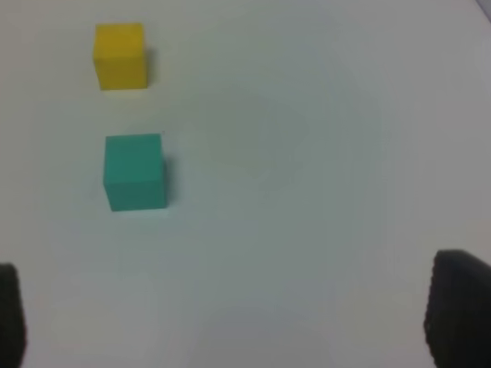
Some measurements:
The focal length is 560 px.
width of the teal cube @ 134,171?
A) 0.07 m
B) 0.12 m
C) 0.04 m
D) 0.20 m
C
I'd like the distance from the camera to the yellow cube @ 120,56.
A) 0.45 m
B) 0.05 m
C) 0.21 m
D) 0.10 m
A
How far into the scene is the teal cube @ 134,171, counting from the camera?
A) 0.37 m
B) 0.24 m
A
